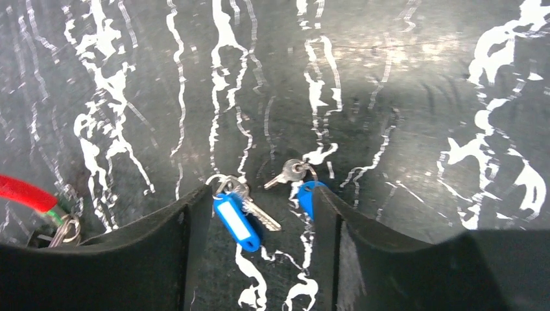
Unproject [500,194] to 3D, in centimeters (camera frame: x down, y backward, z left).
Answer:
(2.0, -15.4, -12.5)

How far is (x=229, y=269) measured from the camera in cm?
22.2

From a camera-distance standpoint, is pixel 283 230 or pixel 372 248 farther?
pixel 283 230

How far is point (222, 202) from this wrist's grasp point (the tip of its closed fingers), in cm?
6.5

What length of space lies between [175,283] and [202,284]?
6.35 inches

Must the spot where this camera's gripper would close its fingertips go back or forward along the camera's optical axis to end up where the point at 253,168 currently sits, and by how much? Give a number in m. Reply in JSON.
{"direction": "forward", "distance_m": 0.046}

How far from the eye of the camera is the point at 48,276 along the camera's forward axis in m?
0.04

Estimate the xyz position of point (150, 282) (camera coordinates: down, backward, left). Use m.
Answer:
(0.032, -0.072, 0.032)

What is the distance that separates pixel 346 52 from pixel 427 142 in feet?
0.23

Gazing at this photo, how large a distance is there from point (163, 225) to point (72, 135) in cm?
20.9

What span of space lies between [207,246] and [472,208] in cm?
18.4

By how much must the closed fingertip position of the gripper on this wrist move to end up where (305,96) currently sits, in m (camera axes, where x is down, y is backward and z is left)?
(-0.056, -0.024, -0.026)

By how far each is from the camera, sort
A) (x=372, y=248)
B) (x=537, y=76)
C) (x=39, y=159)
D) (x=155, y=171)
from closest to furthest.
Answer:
(x=372, y=248)
(x=537, y=76)
(x=155, y=171)
(x=39, y=159)

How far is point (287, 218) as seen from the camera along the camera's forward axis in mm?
196

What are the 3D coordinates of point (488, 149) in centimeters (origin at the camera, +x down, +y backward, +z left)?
(-0.5, -15.1, -11.6)

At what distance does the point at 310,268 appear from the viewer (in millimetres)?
200

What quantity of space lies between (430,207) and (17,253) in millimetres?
182

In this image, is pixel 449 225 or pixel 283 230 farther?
pixel 283 230

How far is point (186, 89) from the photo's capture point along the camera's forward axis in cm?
19.7

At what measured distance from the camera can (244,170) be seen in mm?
198

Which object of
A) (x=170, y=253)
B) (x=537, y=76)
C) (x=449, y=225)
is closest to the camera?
(x=170, y=253)

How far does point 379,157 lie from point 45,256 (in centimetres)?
16.0

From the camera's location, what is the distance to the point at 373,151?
0.554ft

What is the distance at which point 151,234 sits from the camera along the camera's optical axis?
0.08m

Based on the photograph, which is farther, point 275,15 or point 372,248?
point 275,15

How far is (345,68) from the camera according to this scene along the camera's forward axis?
16.3cm

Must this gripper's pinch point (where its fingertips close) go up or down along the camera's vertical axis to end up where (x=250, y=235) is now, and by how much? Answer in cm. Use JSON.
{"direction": "down", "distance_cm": 3.7}
